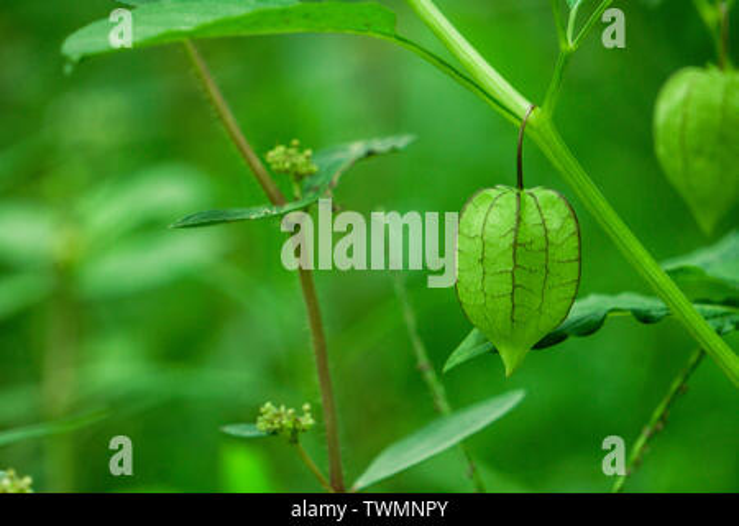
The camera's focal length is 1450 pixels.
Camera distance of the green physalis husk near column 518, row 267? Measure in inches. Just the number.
9.5
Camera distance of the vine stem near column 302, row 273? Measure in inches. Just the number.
10.4
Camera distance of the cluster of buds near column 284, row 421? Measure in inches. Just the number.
10.0
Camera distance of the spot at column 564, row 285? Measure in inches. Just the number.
9.4
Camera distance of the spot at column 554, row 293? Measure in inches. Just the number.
9.4
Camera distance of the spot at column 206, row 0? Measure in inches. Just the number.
8.9
